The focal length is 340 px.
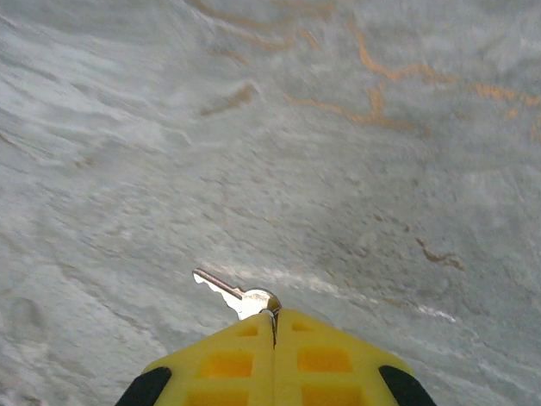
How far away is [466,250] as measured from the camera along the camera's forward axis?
10.3 cm

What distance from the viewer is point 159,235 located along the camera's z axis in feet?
0.48

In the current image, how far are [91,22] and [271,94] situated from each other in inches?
3.46

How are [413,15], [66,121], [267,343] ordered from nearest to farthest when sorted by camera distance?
[267,343], [413,15], [66,121]

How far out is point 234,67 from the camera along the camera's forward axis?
0.12m

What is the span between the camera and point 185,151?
0.14 m

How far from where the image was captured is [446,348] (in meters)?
0.11

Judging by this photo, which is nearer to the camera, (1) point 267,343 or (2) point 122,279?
(1) point 267,343

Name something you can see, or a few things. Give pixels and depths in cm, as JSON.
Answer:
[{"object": "small silver toothed key", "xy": [236, 294], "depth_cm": 13.5}]

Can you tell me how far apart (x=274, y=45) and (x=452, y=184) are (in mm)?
73

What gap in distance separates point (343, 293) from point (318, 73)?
0.08m

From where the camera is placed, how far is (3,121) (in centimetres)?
17.3

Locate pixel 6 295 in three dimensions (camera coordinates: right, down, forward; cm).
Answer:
(-15.9, 5.5, 20.1)

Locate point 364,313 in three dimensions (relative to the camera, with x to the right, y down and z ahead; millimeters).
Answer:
(33, 39, 119)

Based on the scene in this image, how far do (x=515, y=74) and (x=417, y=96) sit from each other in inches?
0.97

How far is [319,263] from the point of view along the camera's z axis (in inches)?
4.81

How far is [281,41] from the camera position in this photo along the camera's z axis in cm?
11.2

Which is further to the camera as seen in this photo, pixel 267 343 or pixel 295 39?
pixel 295 39
